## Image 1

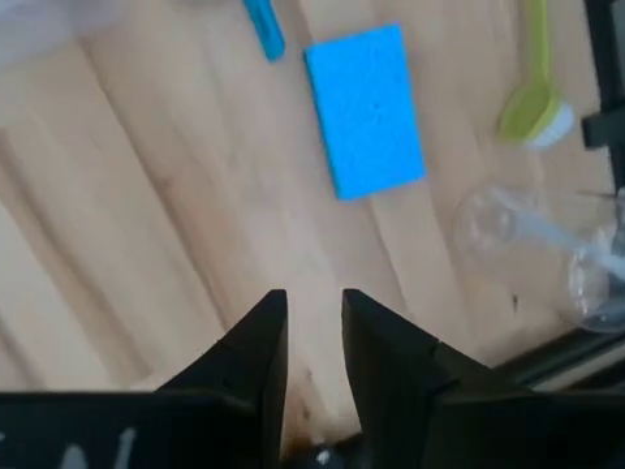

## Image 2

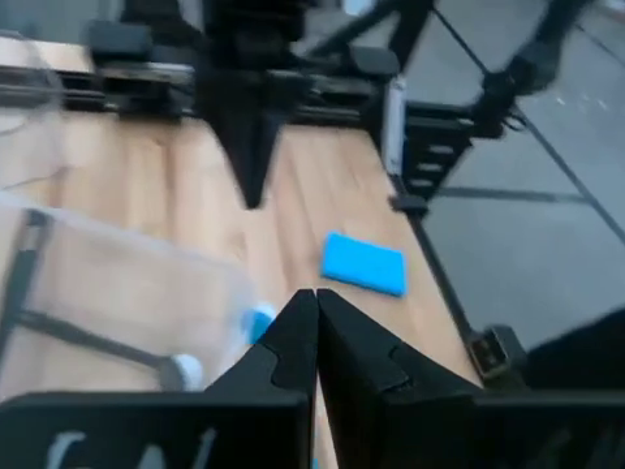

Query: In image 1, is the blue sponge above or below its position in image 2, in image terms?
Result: Above.
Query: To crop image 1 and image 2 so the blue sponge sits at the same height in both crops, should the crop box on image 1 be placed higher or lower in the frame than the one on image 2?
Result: Higher.
